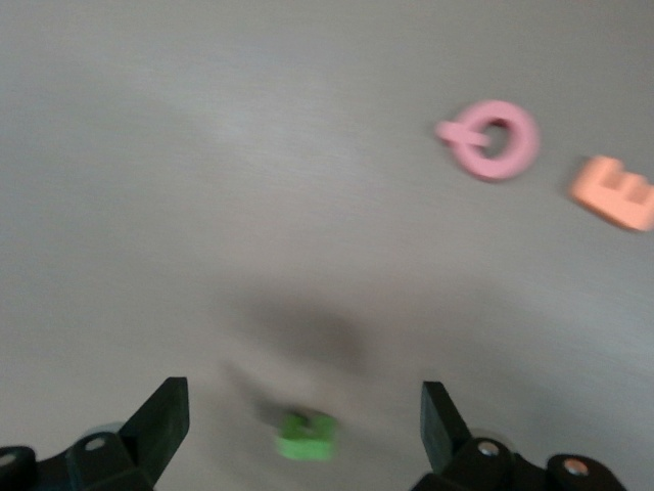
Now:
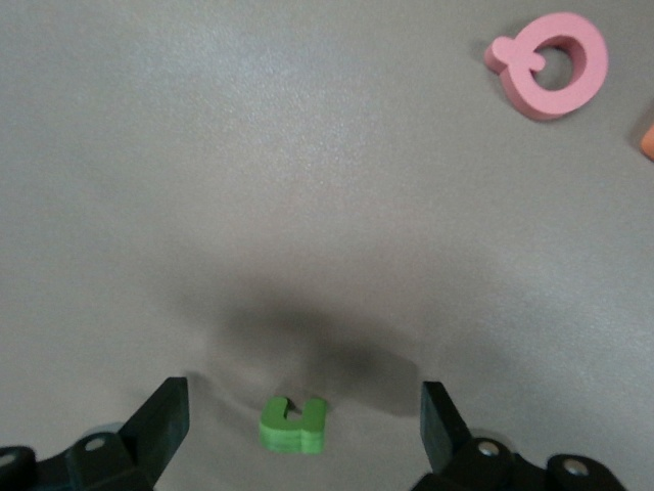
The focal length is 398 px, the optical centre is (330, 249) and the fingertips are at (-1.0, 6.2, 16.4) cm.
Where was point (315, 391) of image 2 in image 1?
[325, 402]
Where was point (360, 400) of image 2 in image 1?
[367, 409]
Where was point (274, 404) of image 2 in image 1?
[288, 417]
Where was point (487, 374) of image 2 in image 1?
[486, 381]
